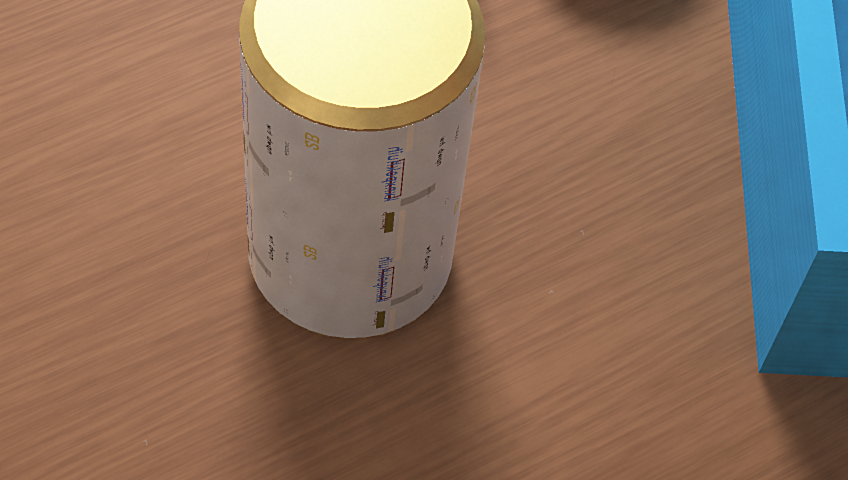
- I want to know how far the can at pixel (356, 154) is from the camera. I need it in millimeters. Digits only.
= 465
- The spot at pixel (646, 279) closer than 1000 millimeters to the lens?
= yes
- How far back from the lens is the spot at pixel (606, 294)? I need it in millimeters. Digits only.
= 572
